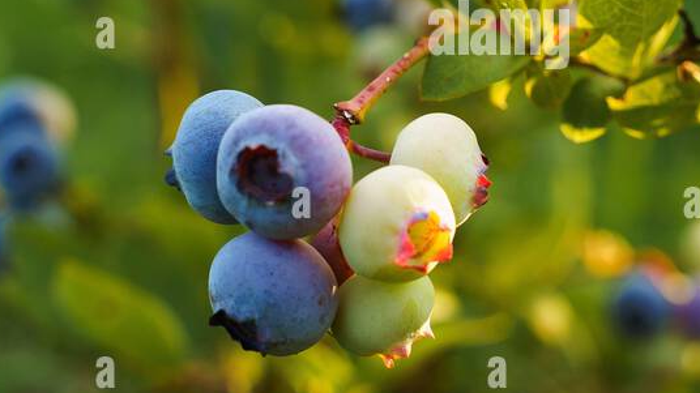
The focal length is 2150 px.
Edge to edge, the unripe white blueberry at (396, 223) spans 11 millimetres.
The width of the ripe blue blueberry at (282, 171) is 16 millimetres.
The distance from the camera to the ripe blue blueberry at (282, 171) is 200 millimetres.
